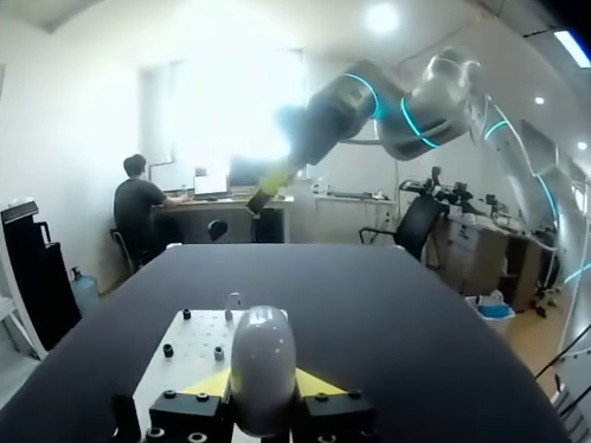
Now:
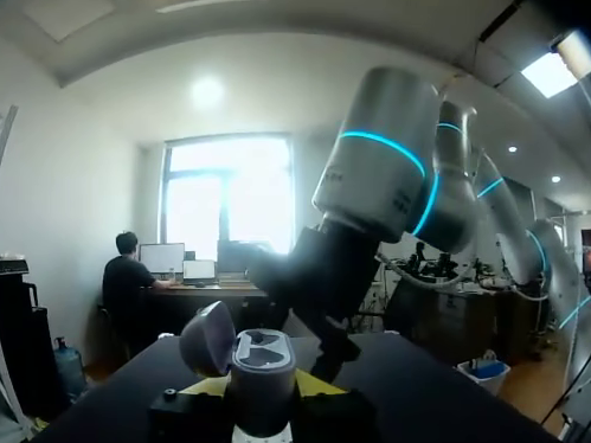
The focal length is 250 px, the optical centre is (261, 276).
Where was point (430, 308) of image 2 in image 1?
[442, 235]
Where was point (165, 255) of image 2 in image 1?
[175, 173]
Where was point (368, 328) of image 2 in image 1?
[380, 244]
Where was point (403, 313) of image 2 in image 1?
[414, 235]
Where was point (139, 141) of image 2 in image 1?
[141, 66]
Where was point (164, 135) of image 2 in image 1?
[168, 57]
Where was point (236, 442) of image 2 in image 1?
[229, 336]
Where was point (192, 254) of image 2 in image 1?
[203, 170]
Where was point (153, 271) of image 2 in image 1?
[164, 190]
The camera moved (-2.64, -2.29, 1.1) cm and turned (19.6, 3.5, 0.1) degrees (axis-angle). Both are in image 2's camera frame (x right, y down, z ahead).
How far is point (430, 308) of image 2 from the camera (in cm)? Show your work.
Match in image 1: (442, 235)
Lens distortion: too large to triangulate
Depth: about 166.5 cm
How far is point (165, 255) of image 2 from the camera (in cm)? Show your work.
Match in image 1: (175, 173)
Lens distortion: too large to triangulate
Depth: about 258.1 cm
